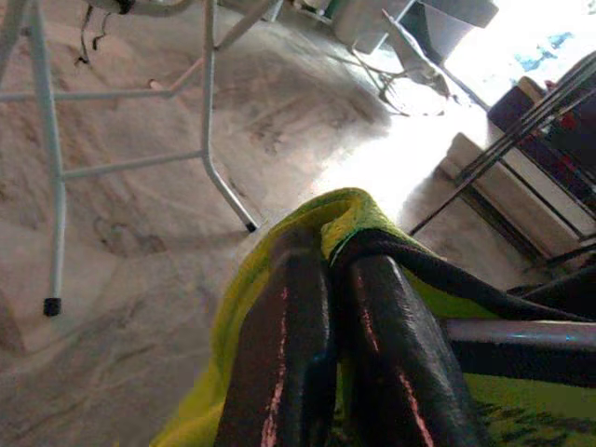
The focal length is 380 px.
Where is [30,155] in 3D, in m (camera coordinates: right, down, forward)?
(-0.626, -0.158, 0.868)

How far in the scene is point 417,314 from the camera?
6.3 cm

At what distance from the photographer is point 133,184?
96.2cm

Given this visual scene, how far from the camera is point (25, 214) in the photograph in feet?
2.591

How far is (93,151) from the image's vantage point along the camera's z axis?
963mm

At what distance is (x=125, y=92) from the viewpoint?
93.3cm

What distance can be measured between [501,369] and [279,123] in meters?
1.475

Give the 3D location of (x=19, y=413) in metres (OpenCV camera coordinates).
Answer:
(-0.449, 0.300, 0.601)

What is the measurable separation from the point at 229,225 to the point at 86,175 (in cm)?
38.5

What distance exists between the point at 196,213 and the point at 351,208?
0.963 m

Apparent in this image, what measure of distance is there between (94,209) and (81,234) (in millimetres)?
75

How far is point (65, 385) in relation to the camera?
0.651 m

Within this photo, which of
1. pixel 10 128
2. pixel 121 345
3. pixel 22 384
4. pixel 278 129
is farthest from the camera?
pixel 278 129

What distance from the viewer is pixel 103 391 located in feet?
2.209

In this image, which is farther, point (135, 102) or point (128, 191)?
point (135, 102)

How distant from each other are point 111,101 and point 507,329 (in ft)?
4.057

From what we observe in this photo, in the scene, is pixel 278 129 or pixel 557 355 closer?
pixel 557 355

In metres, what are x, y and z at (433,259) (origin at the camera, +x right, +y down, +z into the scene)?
(0.031, 0.008, 0.089)

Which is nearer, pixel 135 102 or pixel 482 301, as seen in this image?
pixel 482 301

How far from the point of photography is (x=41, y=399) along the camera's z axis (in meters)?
0.624

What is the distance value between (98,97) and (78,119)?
0.161 meters

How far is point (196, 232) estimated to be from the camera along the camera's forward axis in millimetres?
973

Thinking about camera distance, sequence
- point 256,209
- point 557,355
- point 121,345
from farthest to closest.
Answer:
point 256,209 → point 121,345 → point 557,355
